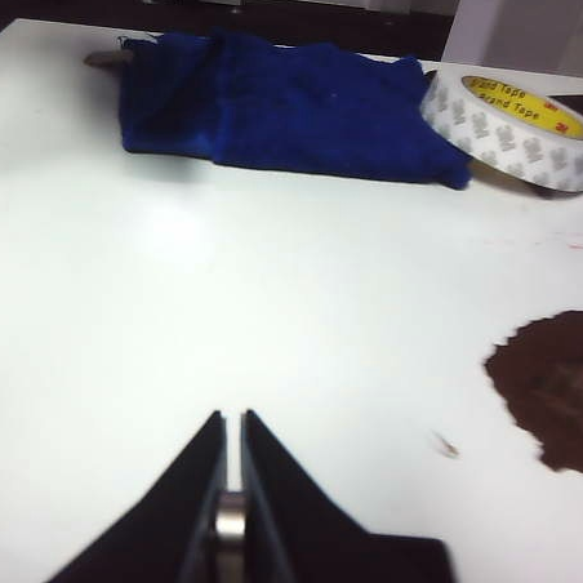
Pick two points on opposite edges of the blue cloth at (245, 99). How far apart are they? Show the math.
Physical size ≈ 19.9 cm
Edges: (121, 85), (424, 121)
Size in the image = sqrt((424 - 121)^2 + (121 - 85)^2) = 305 px
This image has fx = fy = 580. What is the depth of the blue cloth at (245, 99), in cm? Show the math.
Depth = focal length * physical size / size in the image = 580 * 19.9 / 305 = 37.8 cm
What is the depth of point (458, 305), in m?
0.262
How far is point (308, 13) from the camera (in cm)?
286.4
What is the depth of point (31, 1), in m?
2.700
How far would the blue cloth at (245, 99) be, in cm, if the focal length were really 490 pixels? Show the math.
Depth = focal length * physical size / size in the image = 490 * 19.9 / 305 = 32.0 cm
